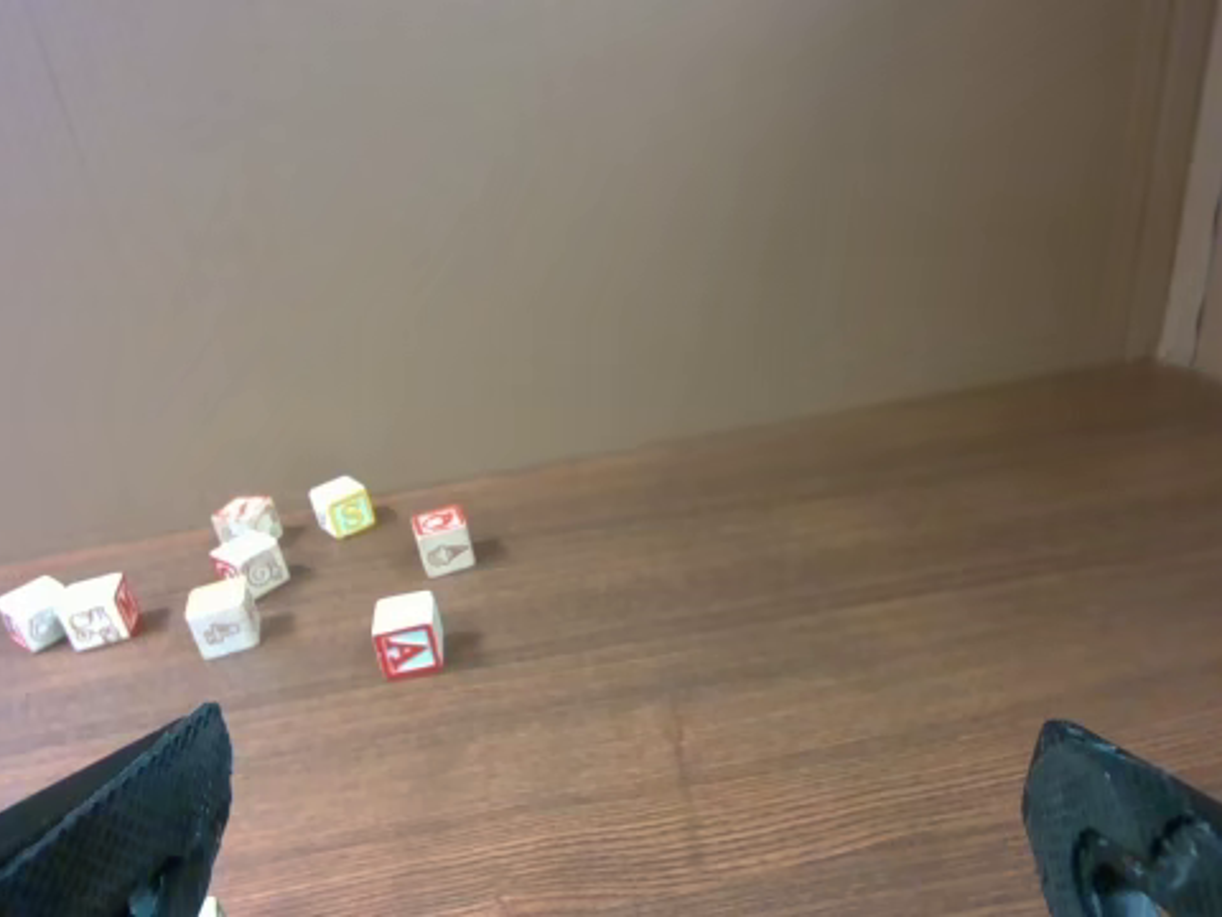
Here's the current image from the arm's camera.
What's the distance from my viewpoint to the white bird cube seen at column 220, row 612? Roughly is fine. Roughly 18 in.
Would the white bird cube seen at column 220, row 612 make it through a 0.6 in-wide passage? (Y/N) N.
